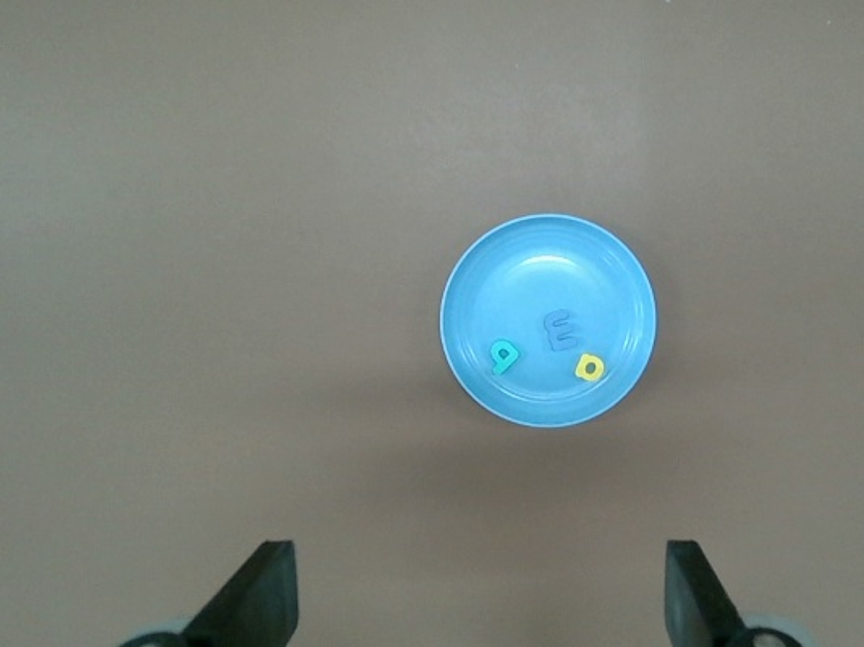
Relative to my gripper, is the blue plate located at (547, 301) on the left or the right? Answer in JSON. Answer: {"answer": "right"}
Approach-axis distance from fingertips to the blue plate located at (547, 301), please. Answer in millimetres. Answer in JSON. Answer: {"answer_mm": 430}
